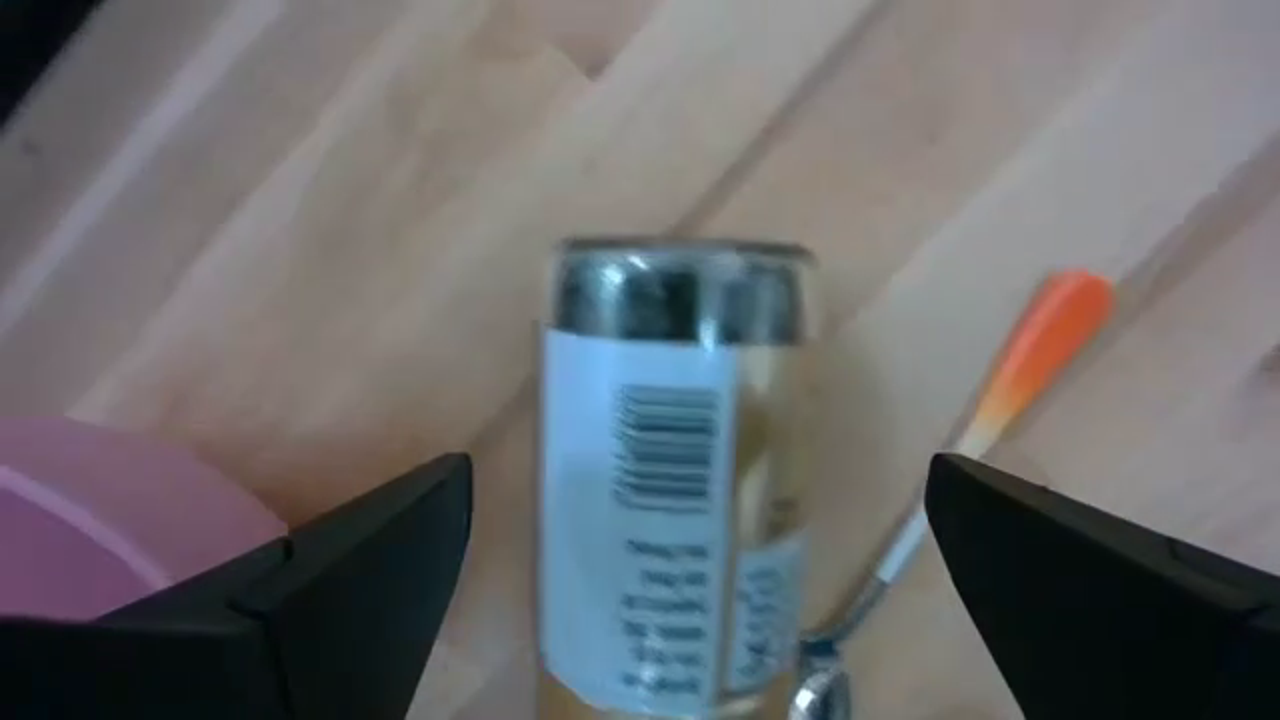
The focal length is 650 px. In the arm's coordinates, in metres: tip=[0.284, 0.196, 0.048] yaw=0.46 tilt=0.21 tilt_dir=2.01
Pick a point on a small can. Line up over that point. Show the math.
Small can: pixel (679, 497)
Where the gripper would land: (704, 476)
Offset right in the picture ≈ -0.004 m
Offset up in the picture ≈ -0.004 m
Picture right, in the arm's axes = (cos(yaw), sin(yaw)) = (cos(0.46), sin(0.46)) = (0.896, 0.444)
Picture up, in the arm's axes = (-sin(yaw), cos(yaw)) = (-0.444, 0.896)
Move = offset right × picture right + offset up × picture up = -0.004 × (0.896, 0.444) + (-0.004) × (-0.444, 0.896) = (-0.002, -0.005) m
New position = tip + move = (0.284, 0.196) + (-0.002, -0.005) = (0.282, 0.191) m
Distance to move = √((-0.002)² + (-0.005)²) = 0.005 m
Lined up to begin with (within 0.02 m)? 0.005 < 0.02, so yes
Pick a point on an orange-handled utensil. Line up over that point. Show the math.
Orange-handled utensil: pixel (1011, 397)
Where the gripper would land: (704, 476)
Offset right in the picture ≈ 0.085 m
Offset up in the picture ≈ 0.003 m
Picture right, in the arm's axes = (cos(yaw), sin(yaw)) = (cos(0.46), sin(0.46)) = (0.896, 0.444)
Picture up, in the arm's axes = (-sin(yaw), cos(yaw)) = (-0.444, 0.896)
Move = offset right × picture right + offset up × picture up = 0.085 × (0.896, 0.444) + 0.003 × (-0.444, 0.896) = (0.075, 0.040) m
New position = tip + move = (0.284, 0.196) + (0.075, 0.040) = (0.359, 0.236) m
Distance to move = √(0.075² + 0.040²) = 0.085 m
Lined up to begin with (within 0.02 m)? 0.085 ≥ 0.02, so no
